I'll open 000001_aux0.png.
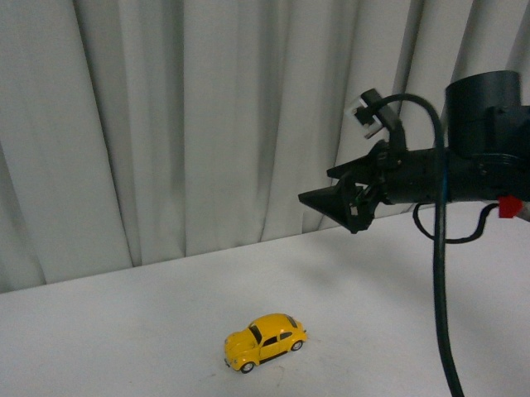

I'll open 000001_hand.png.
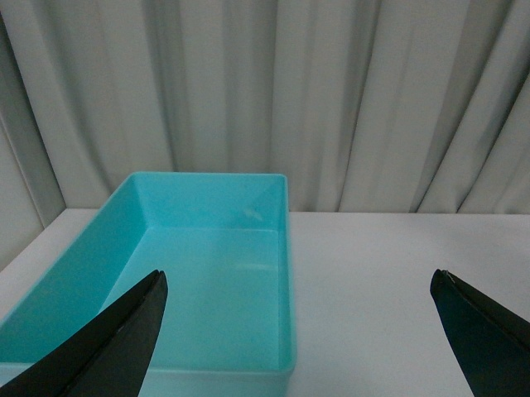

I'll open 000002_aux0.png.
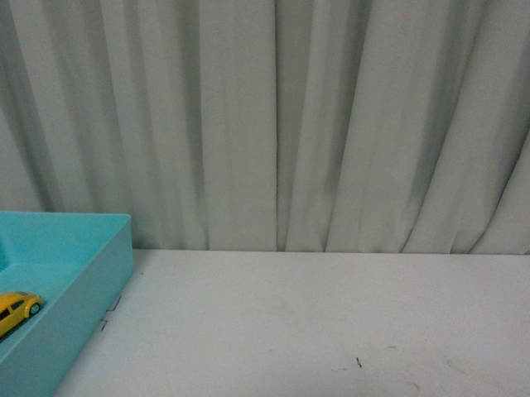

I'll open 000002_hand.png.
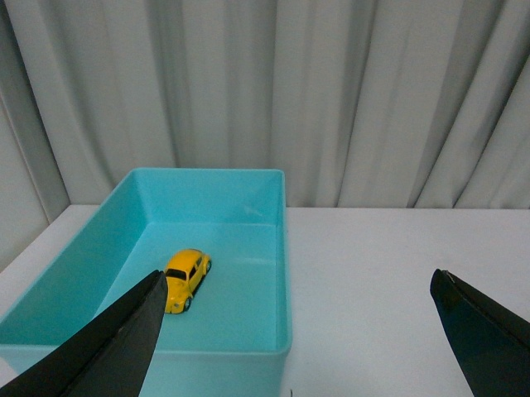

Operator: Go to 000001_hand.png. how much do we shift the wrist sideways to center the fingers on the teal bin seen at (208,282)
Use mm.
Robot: That's 84mm to the left.
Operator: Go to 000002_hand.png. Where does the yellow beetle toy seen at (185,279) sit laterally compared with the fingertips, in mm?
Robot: 105mm to the left, more or less.
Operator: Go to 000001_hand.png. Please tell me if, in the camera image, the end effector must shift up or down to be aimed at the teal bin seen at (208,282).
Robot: Down in the wrist-cam view.
